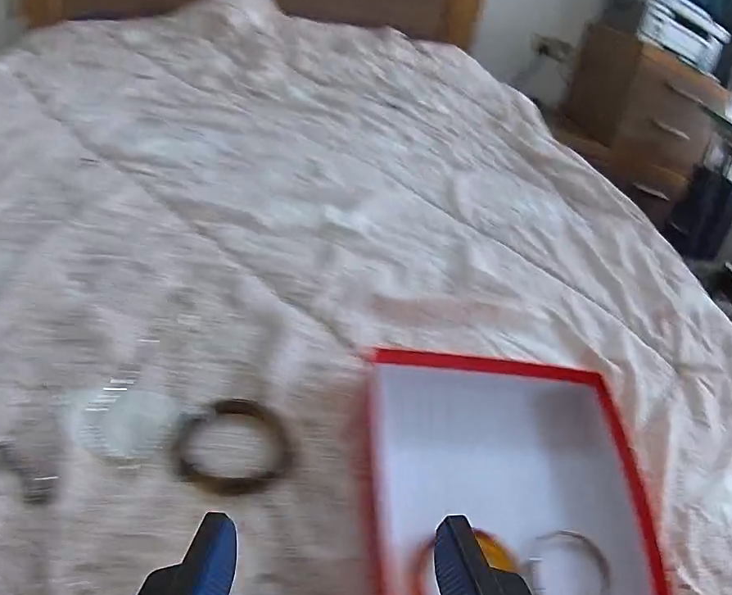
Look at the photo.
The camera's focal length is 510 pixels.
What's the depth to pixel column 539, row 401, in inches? Roughly 15.8 in from the viewpoint.
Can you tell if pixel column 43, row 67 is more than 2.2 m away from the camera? no
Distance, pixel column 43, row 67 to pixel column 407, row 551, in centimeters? It's about 126.3 cm.
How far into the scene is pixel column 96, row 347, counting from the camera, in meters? It's roughly 0.358 m from the lens.
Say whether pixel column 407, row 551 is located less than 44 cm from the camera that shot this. yes
